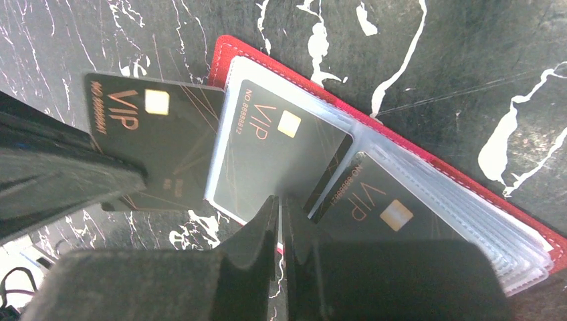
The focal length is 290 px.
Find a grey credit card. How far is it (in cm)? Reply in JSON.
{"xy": [286, 146], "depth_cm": 12.8}
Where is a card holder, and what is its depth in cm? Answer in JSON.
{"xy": [520, 244], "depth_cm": 9.3}
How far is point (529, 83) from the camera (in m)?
0.09
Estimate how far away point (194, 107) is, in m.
0.13
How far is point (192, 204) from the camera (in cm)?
17.4
